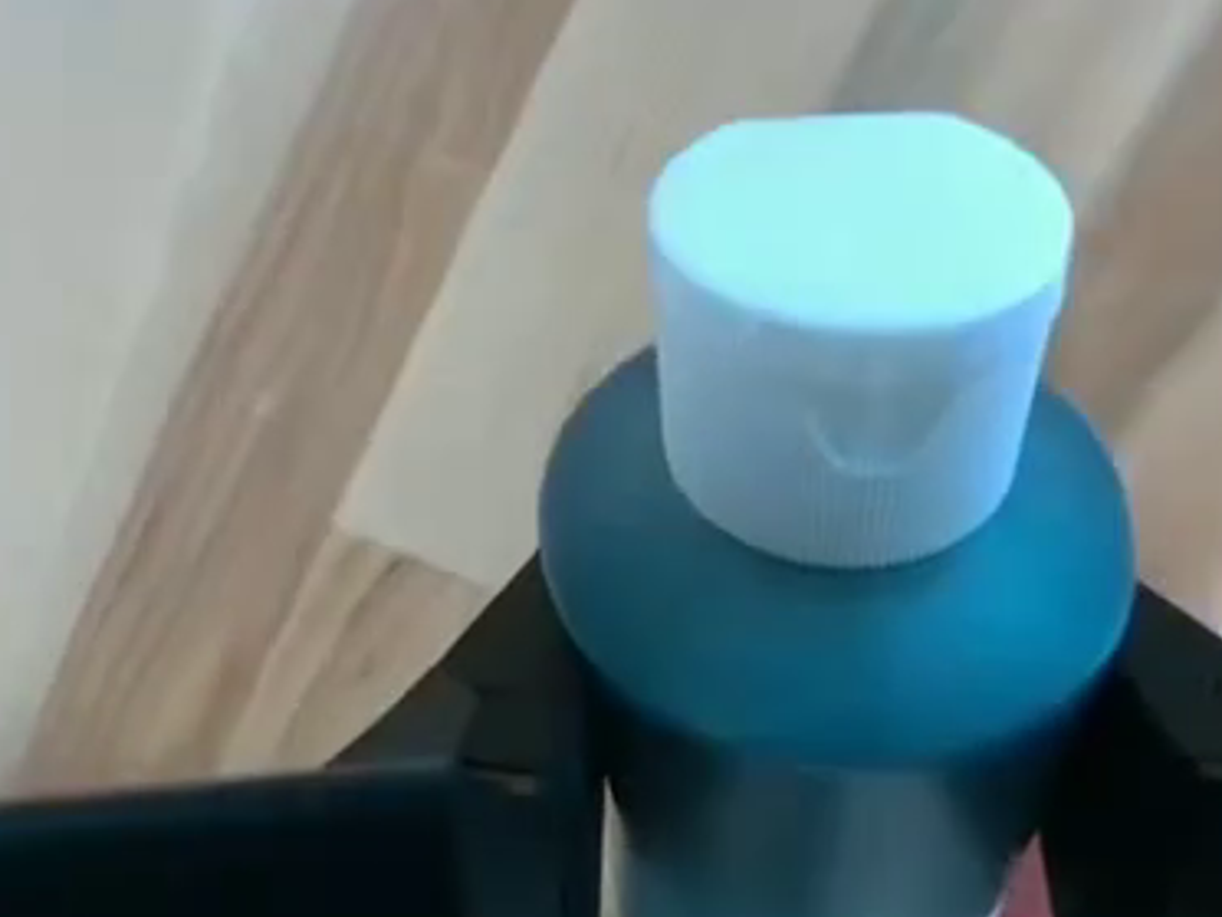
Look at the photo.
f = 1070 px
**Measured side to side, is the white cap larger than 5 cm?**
no

